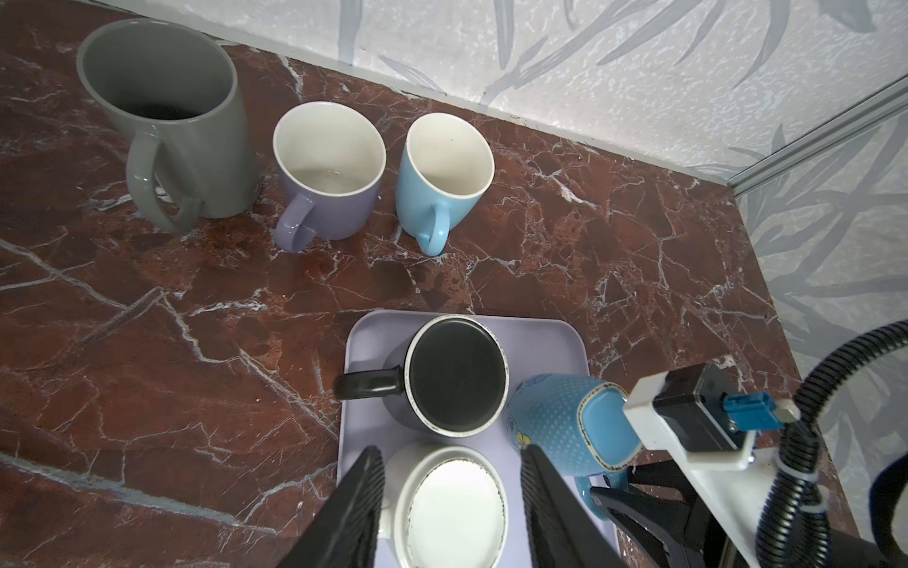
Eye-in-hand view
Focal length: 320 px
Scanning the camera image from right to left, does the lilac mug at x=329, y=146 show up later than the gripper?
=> yes
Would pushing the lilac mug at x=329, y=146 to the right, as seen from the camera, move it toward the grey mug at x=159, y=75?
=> no
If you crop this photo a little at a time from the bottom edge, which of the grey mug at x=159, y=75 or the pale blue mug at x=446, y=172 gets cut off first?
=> the pale blue mug
